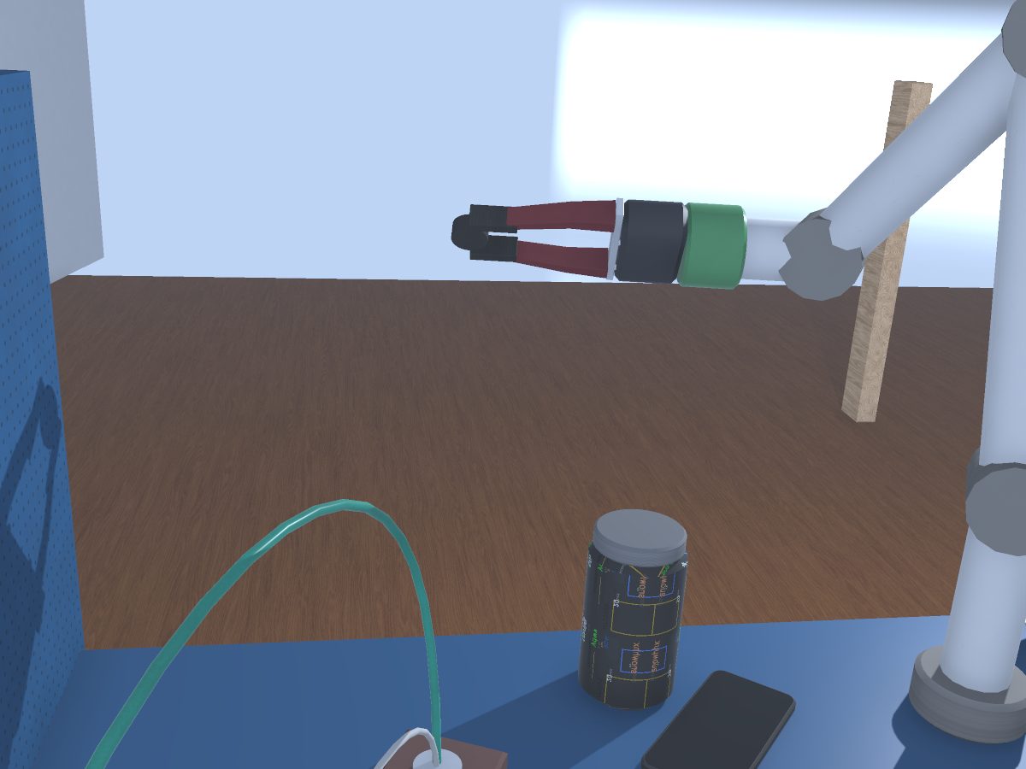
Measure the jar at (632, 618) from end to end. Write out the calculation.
Physical span ≈ 14.8 cm
Opposite edges: (624, 709), (642, 510)
Apparent span = √((642 − 624)² + (709 − 510)²) = 200 px
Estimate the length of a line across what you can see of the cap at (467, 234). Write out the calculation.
Physical span ≈ 3.3 cm
Opposite edges: (453, 222), (482, 247)
Apparent span = √((482 − 453)² + (247 − 222)²) = 38 px
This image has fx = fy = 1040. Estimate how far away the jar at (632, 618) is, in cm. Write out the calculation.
Distance from the camera = focal length × physical span ÷ apparent span = 1040 × 14.8 ÷ 200 = 77.0 cm
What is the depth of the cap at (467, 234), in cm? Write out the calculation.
Distance from the camera = focal length × physical span ÷ apparent span = 1040 × 3.3 ÷ 38 = 90.3 cm
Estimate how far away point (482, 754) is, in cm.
53.9
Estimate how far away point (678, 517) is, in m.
2.766
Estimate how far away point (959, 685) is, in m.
0.779
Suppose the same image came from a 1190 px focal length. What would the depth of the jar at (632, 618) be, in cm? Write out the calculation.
Distance from the camera = focal length × physical span ÷ apparent span = 1190 × 14.8 ÷ 200 = 88.1 cm
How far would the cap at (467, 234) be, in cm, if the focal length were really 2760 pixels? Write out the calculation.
Distance from the camera = focal length × physical span ÷ apparent span = 2760 × 3.3 ÷ 38 = 239.7 cm
